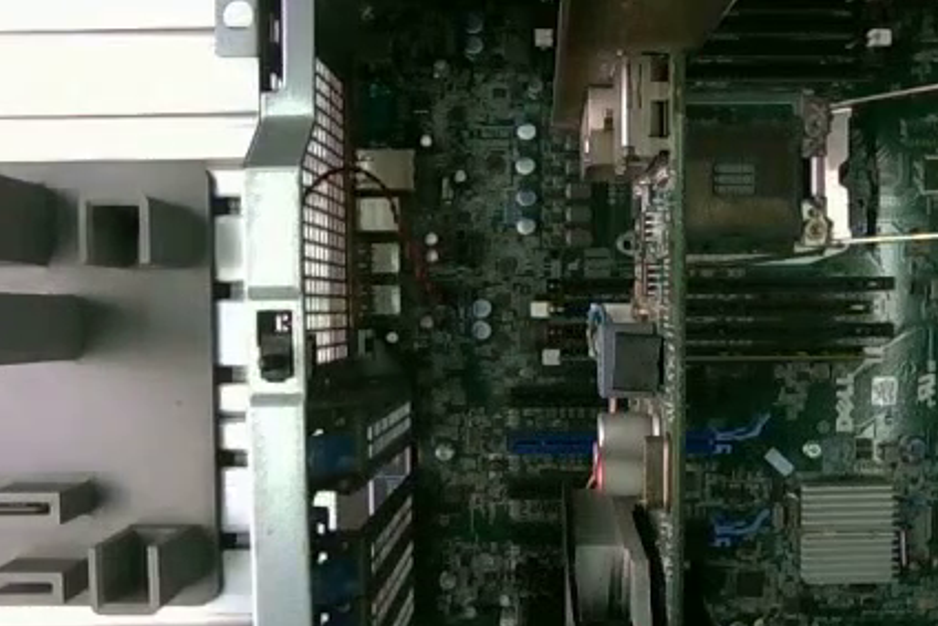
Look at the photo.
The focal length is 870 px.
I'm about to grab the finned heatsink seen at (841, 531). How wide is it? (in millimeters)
43 mm.

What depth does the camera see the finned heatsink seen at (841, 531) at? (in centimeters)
38.6 cm.

